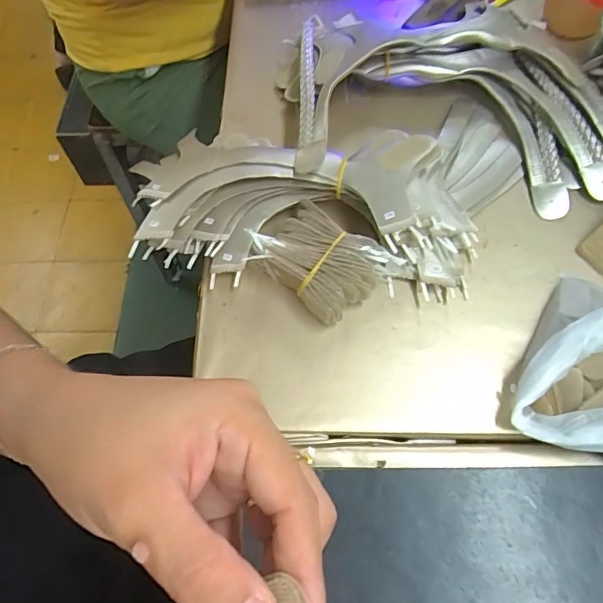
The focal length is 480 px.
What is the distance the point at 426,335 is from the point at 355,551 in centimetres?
16.1

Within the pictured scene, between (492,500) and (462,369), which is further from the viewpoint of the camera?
(462,369)

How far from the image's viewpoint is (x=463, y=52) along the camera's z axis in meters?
0.464

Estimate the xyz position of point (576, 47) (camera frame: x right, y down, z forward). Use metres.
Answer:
(0.295, -0.272, 0.521)

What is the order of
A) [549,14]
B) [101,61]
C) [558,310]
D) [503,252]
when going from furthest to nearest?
[101,61]
[549,14]
[503,252]
[558,310]

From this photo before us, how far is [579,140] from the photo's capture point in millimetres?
426

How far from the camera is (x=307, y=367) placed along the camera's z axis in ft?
1.166

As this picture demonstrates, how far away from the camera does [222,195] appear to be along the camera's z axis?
0.387 m

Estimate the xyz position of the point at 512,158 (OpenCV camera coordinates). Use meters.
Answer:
(0.190, -0.129, 0.437)

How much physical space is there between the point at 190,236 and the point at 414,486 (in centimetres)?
24.6

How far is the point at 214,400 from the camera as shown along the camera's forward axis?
0.521 feet

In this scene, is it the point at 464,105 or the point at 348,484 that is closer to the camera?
the point at 348,484

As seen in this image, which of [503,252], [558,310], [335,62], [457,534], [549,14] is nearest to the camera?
[457,534]

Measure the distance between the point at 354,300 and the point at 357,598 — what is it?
197 millimetres

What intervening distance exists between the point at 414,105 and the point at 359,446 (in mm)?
330

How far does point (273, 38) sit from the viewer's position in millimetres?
519

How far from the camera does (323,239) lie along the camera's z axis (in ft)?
1.201

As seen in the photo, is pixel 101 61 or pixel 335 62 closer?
pixel 335 62

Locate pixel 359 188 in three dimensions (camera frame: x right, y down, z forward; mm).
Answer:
(46, -88, 379)

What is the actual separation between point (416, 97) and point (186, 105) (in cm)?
33.9

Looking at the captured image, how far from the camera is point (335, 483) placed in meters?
0.305

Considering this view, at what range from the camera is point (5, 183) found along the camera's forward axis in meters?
1.436

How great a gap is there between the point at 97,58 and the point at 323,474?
24.31 inches
